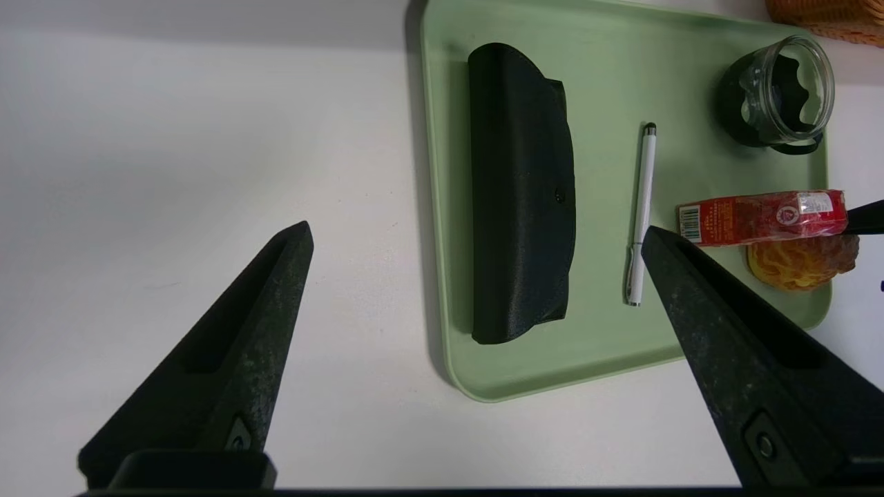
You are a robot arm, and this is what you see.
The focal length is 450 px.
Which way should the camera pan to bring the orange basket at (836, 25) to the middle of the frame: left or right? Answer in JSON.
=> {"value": "right"}
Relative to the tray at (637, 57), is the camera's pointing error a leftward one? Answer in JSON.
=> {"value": "yes"}
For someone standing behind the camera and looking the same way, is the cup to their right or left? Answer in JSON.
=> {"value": "right"}
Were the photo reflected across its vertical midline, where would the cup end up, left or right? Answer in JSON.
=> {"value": "left"}
